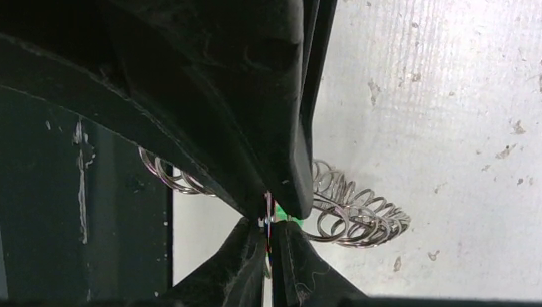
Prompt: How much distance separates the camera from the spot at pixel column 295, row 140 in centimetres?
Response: 9.6 cm

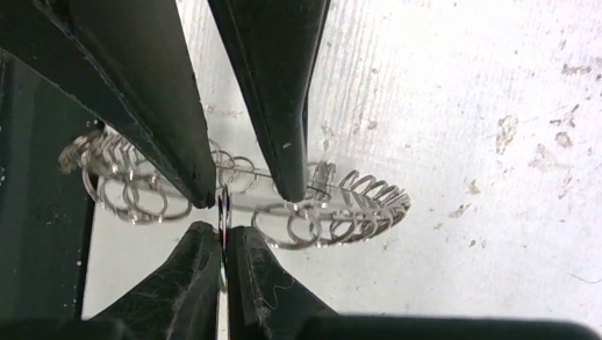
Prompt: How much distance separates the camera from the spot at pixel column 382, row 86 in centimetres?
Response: 29.1 cm

